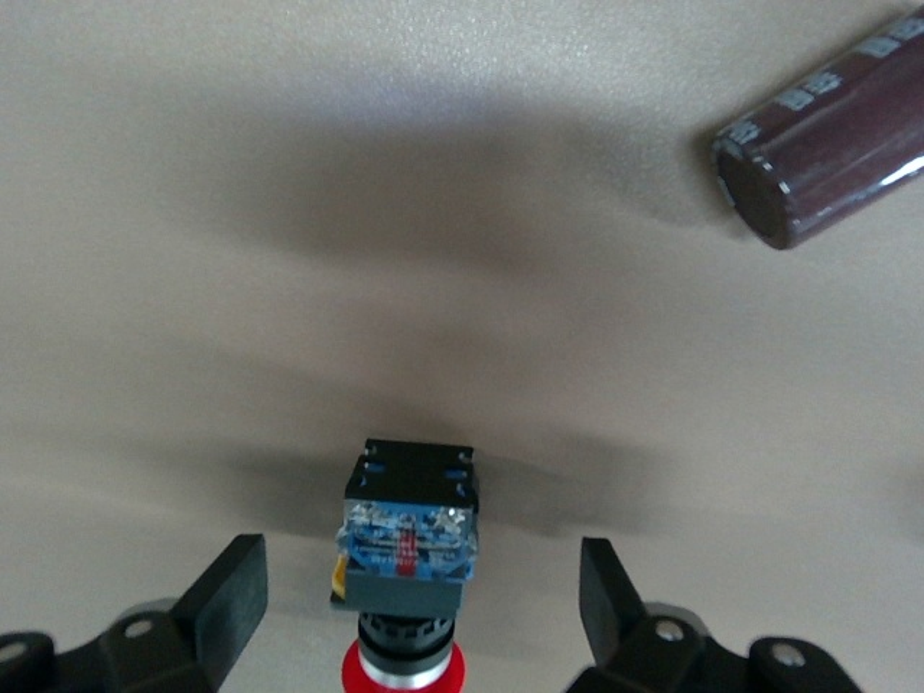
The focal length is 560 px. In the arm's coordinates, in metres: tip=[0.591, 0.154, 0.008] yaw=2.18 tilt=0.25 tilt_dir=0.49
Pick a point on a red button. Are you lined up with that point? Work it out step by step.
Red button: pixel (407, 555)
Where the gripper would land: (428, 552)
Gap right in the image: about -0.004 m
Gap up in the image: about 0.012 m
Image right, in the arm's axes = (cos(yaw), sin(yaw)) = (cos(2.18), sin(2.18)) = (-0.572, 0.820)
Image up, in the arm's axes = (-sin(yaw), cos(yaw)) = (-0.820, -0.572)
Move = gap right * image right + gap up * image up = -0.004 * (-0.572, 0.820) + 0.012 * (-0.820, -0.572) = (-0.008, -0.010) m
Target = tip + move = (0.591, 0.154) + (-0.008, -0.010) = (0.583, 0.144) m
Length of the move = sqrt((-0.008)^2 + (-0.010)^2) = 0.013 m
Lined up (within 0.02 m)? 0.013 < 0.02, so yes
